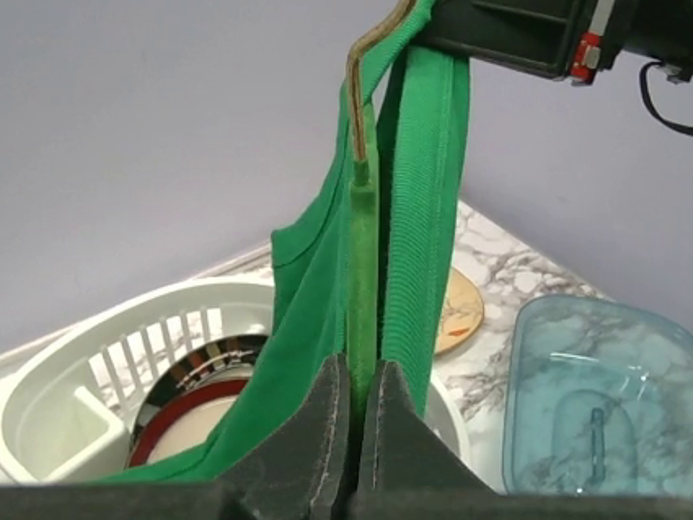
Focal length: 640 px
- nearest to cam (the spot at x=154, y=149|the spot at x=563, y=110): The spot at x=154, y=149.
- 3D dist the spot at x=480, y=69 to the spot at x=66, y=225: 68 cm.
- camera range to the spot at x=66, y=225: 79 cm.
